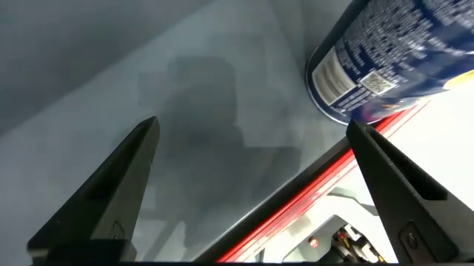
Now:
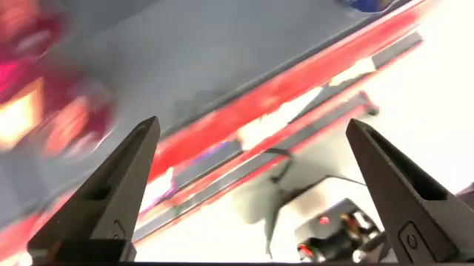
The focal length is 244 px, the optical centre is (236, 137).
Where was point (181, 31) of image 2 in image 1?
[68, 173]
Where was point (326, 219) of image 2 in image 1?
[315, 242]
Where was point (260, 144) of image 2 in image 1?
hidden
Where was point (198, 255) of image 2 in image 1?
out of view
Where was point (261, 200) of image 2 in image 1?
hidden
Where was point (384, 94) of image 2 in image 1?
hidden
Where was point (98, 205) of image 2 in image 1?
on the gripper
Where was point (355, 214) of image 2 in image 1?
[345, 228]
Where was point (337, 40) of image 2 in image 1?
[323, 162]
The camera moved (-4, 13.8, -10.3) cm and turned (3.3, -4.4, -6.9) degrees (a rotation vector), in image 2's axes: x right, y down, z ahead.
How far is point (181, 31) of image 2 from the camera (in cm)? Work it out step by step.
Match in image 1: (68, 173)
Lens distortion: small
Without the rotation = (68, 173) rotated by (-3.3, 4.4, 6.9) degrees = (89, 167)
Disparity in y = 167 − 31 = 136 px
Pixels from centre = 167 − 137 = 30 px
Depth = (focal length × move down − pixels from centre × move ahead) / disparity = (244 × 13.8 − 30 × (-10.3)) / 136 = (3367.2 − (-309)) / 136 = 3676.2 / 136 = 27.0 cm
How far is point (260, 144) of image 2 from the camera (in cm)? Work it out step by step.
Match in image 1: hidden, so can't triangulate
Depth ≈ 66.3 cm
